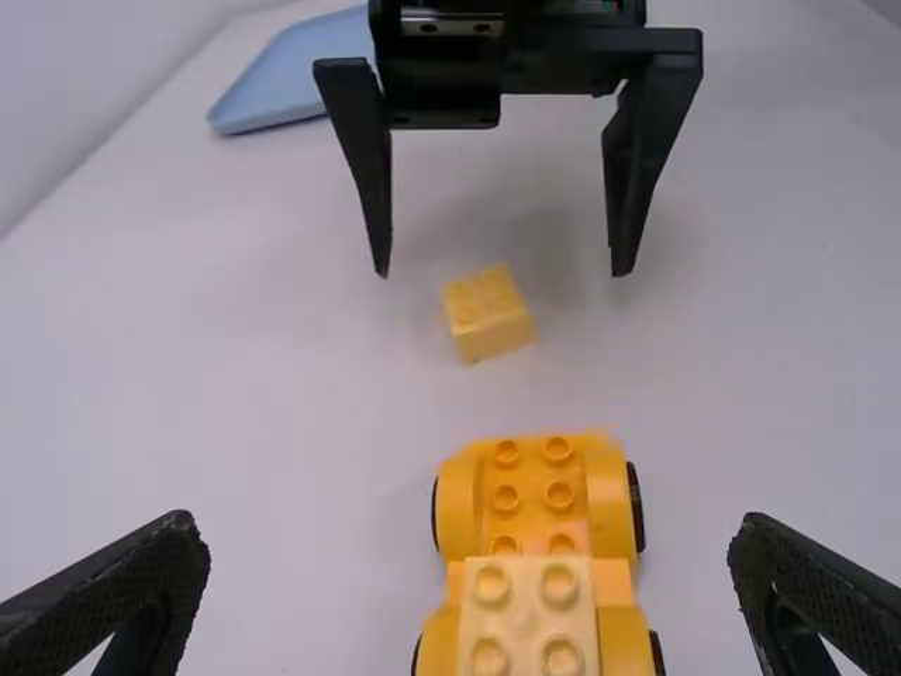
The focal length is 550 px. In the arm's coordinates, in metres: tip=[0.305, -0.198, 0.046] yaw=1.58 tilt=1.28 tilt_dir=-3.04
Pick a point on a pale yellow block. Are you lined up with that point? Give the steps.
Pale yellow block: at (528, 618)
Where the gripper would land if lowered straight down: (521, 632)
Offset right in the image: about 0.002 m
Offset up in the image: about 0.002 m
Image right, in the arm's axes = (cos(yaw), sin(yaw)) = (cos(1.58), sin(1.58)) = (-0.009, 1.000)
Image up, in the arm's axes = (-sin(yaw), cos(yaw)) = (-1.000, -0.009)
Move = offset right * image right + offset up * image up = 0.002 * (-0.009, 1.000) + 0.002 * (-1.000, -0.009) = (-0.002, 0.002) m
Target = tip + move = (0.305, -0.198) + (-0.002, 0.002) = (0.303, -0.196) m
Length of the move = sqrt((-0.002)^2 + 0.002^2) = 0.003 m
Lined up (within 0.02 m)? 0.003 < 0.02, so yes
